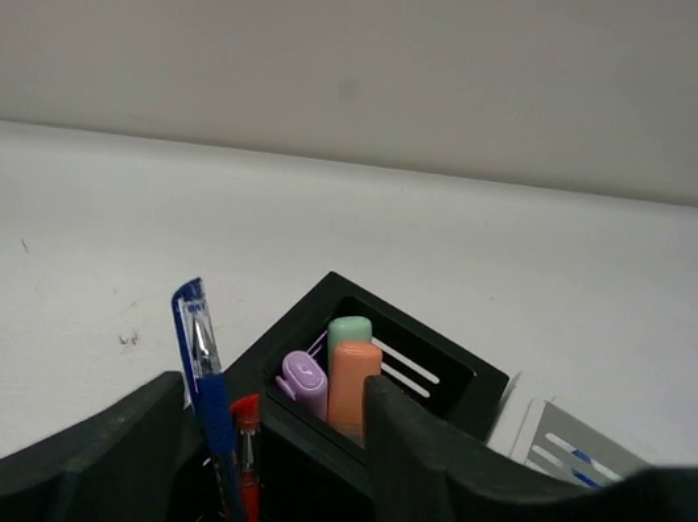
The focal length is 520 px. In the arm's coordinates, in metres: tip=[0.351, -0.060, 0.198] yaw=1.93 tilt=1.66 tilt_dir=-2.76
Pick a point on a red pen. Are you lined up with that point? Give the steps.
Red pen: at (247, 407)
Where the gripper would land if lowered vertically: (241, 491)
Offset right in the image ≈ -0.002 m
Offset up in the image ≈ 0.022 m
Image right, in the arm's axes = (cos(yaw), sin(yaw)) = (cos(1.93), sin(1.93)) = (-0.352, 0.936)
Image up, in the arm's axes = (-sin(yaw), cos(yaw)) = (-0.936, -0.352)
Move = offset right × image right + offset up × image up = -0.002 × (-0.352, 0.936) + 0.022 × (-0.936, -0.352) = (-0.020, -0.010) m
Goal = tip + move = (0.351, -0.060) + (-0.020, -0.010) = (0.331, -0.070) m
Distance to move = √((-0.020)² + (-0.010)²) = 0.022 m
Lined up (within 0.02 m)? 0.022 ≥ 0.02, so no
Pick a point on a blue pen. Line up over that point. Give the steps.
Blue pen: at (211, 396)
Where the gripper would land if lowered vertically: (241, 491)
Offset right in the image ≈ -0.016 m
Offset up in the image ≈ 0.004 m
Image right, in the arm's axes = (cos(yaw), sin(yaw)) = (cos(1.93), sin(1.93)) = (-0.352, 0.936)
Image up, in the arm's axes = (-sin(yaw), cos(yaw)) = (-0.936, -0.352)
Move = offset right × image right + offset up × image up = -0.016 × (-0.352, 0.936) + 0.004 × (-0.936, -0.352) = (0.002, -0.016) m
Goal = tip + move = (0.351, -0.060) + (0.002, -0.016) = (0.353, -0.076) m
Distance to move = √(0.002² + (-0.016)²) = 0.016 m
Already lined up (within 0.02 m)? 0.016 < 0.02, so yes
